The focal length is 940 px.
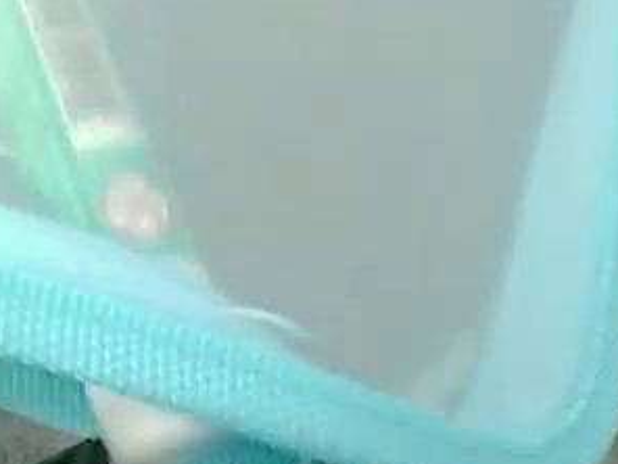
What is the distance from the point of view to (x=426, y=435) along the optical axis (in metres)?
0.117

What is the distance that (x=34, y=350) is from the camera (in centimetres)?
10.4

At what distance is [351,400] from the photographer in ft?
0.374

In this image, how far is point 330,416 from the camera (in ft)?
0.369

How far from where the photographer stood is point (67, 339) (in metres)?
0.105

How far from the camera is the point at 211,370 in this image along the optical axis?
4.28 inches
